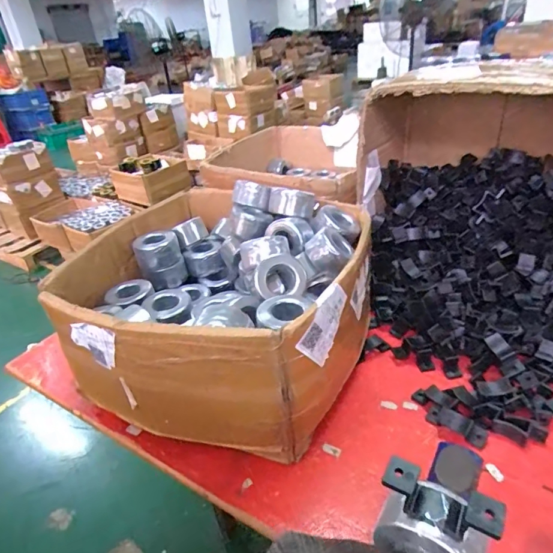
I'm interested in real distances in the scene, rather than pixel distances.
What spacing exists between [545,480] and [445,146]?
559mm

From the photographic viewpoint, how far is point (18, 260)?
248.1 cm

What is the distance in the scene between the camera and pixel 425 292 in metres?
0.583

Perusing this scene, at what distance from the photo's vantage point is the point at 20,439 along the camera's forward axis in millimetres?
1490

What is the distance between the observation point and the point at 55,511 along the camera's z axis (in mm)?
1242

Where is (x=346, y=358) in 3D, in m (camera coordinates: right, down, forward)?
(0.081, 0.095, 0.486)

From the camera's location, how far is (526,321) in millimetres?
533

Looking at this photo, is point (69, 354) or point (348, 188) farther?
point (348, 188)

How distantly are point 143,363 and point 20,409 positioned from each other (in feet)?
4.820

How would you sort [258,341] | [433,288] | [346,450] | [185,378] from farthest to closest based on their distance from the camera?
[433,288] > [346,450] > [185,378] > [258,341]

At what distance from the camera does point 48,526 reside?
4.037 feet

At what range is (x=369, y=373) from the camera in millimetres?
559

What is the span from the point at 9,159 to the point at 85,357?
2.322m

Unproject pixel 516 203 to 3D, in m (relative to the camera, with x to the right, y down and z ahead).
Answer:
(0.368, -0.113, 0.640)

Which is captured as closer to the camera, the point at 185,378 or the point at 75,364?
the point at 185,378

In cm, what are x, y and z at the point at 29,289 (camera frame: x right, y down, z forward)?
(-140.6, 7.7, 238.1)

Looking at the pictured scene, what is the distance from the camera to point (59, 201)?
2483mm

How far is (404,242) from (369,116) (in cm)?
20.4

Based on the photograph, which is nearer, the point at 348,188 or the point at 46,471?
the point at 348,188

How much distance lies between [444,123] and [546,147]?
0.530ft

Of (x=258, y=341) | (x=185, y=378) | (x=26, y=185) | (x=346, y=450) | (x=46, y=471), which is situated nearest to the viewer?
(x=258, y=341)

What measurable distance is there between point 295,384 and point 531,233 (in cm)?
44.1

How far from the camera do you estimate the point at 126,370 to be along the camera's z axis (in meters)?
0.439
